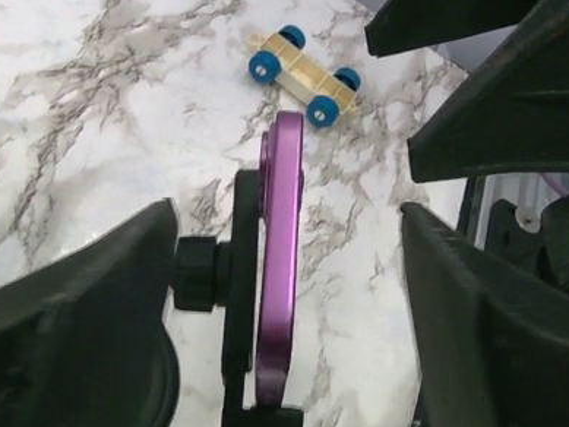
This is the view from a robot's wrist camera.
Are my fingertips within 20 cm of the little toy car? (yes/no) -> No.
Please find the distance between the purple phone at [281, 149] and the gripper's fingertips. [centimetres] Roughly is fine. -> 2
